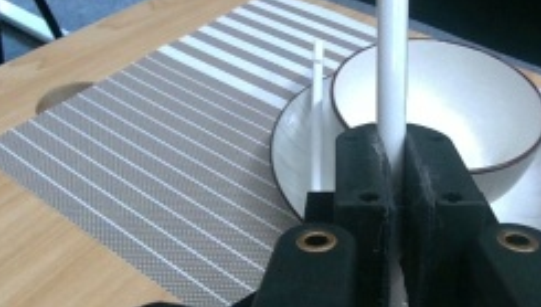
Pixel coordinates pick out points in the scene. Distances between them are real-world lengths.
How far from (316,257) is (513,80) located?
23.6 cm

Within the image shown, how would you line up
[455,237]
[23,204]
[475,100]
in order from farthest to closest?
[23,204], [475,100], [455,237]

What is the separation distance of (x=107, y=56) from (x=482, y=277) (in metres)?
0.399

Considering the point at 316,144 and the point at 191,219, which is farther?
the point at 191,219

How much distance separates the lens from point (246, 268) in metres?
0.261

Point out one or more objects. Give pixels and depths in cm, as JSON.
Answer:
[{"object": "bowl", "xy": [451, 102], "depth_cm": 28.2}, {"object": "white chopstick", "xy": [391, 18], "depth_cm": 10.0}, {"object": "striped placemat", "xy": [164, 160], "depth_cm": 32.4}]

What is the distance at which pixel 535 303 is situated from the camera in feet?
0.182

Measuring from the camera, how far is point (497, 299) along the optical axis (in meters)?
0.061

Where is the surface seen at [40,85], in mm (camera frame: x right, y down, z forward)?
(-171, -52, 391)

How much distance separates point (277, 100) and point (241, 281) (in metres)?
0.155

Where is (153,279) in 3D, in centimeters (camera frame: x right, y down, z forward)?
(-5.9, 6.5, 26.0)

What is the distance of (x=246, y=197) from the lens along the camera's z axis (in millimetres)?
297

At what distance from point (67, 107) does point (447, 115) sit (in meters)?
0.267

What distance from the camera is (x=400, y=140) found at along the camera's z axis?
104 millimetres

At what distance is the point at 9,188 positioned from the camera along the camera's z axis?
1.027ft

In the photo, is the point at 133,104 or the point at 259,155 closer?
the point at 259,155

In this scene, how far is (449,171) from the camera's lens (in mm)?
84

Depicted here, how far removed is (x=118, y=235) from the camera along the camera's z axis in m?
0.282
